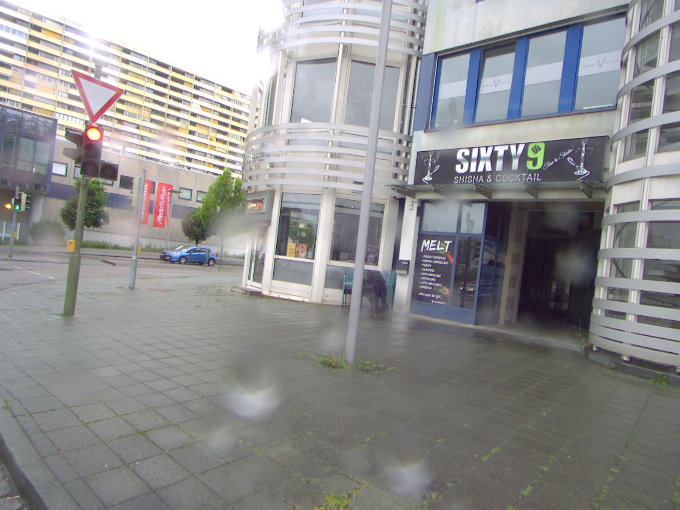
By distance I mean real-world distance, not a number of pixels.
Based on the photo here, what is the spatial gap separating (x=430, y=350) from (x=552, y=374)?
186cm

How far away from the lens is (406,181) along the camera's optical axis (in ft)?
40.5

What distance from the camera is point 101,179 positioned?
7112 millimetres

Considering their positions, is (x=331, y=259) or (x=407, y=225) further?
(x=331, y=259)

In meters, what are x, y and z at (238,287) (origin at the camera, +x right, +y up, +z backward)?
(-3.94, -1.21, -16.37)

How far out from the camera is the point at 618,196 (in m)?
7.27

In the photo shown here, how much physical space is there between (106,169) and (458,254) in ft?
26.6

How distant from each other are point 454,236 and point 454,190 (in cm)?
114

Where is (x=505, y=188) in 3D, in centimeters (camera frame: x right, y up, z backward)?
(398, 155, -1005)

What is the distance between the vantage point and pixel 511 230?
38.6 ft

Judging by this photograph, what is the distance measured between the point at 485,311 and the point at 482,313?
29 cm

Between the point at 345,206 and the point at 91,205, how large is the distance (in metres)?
42.1

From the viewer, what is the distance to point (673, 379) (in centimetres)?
602

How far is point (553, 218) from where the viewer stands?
15714 mm

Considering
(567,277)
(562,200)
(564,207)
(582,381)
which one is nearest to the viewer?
(582,381)

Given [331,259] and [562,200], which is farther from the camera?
[331,259]

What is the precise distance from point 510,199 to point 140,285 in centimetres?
1117

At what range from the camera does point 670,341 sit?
616 centimetres

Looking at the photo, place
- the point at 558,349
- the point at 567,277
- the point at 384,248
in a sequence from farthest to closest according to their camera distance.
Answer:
the point at 567,277, the point at 384,248, the point at 558,349

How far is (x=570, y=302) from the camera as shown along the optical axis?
1647cm

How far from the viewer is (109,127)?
733cm

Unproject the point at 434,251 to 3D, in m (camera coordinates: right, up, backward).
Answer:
(2.57, 0.08, -11.39)

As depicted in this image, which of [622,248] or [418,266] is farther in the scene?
[418,266]
